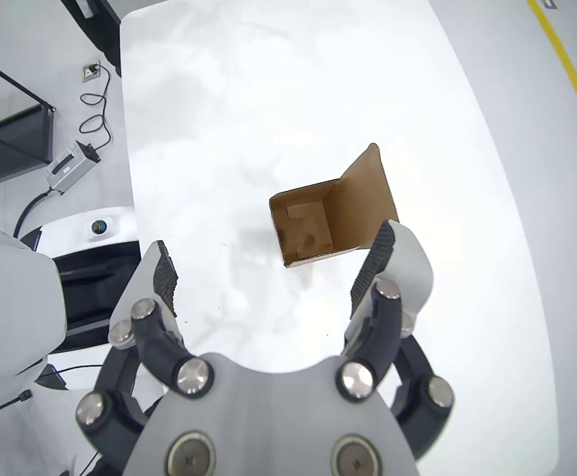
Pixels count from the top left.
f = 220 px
Is it more than 0.17 metres from the camera to the carton near 325,217? (yes/no)
yes
Is it point 129,4 or point 199,222 that's farther from the camera? Answer in a sentence.
I'd go with point 129,4.
What's the range from the camera to point 237,349 in m? Tell me briefly.
Close to 0.312 metres.
How far away does point 392,16 sit from the point where this was shot in m? Answer in a sentence.
I'd say 0.359 metres.
Measure the carton near 325,217 to point 199,222, straight line. In m, please. Answer in a sentence.
That's roughly 0.193 metres.
Does the gap between the lens and point 95,159 exceed 1.9 metres? (yes/no)
no
What is the direct line distance between point 237,349 and point 95,159 in m? Tell me briefly.
About 1.448 metres.
Tell me the distance from the viewpoint to point 394,96. In m, please. Tell me briefly.
About 0.341 metres.
